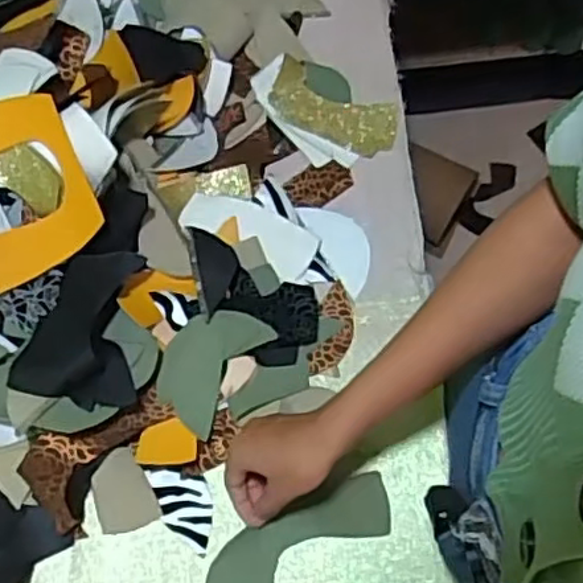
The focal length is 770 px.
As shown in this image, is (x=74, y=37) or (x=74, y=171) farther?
(x=74, y=37)

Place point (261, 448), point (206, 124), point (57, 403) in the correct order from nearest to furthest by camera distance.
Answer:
point (261, 448) < point (57, 403) < point (206, 124)

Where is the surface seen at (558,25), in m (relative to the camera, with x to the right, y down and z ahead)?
(0.453, -0.450, 1.344)

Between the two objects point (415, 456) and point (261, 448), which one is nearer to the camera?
point (261, 448)

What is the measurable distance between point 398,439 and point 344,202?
234 mm

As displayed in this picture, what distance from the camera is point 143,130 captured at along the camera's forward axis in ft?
2.422

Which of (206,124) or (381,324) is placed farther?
(206,124)

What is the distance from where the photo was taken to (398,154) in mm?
759

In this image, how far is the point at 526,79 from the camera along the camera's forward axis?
59.65 inches

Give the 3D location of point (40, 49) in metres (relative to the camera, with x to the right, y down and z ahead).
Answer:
(-0.229, -0.219, 0.706)

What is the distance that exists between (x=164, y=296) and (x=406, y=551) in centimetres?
29.9

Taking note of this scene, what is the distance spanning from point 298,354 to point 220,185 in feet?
0.583

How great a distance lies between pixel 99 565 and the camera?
24.63 inches

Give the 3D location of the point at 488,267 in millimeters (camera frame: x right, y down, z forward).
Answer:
(121, -14, 480)

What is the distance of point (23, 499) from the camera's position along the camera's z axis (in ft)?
2.084

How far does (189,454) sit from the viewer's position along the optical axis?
0.642 m

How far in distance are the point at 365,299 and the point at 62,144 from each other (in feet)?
0.967

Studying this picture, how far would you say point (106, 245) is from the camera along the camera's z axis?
0.651m

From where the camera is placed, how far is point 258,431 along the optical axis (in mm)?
569

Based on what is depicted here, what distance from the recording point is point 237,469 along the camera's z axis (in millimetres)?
589

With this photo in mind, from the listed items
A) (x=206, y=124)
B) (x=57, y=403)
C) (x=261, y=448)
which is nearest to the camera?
(x=261, y=448)

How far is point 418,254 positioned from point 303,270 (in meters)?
0.108

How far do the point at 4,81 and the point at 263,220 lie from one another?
25.8cm
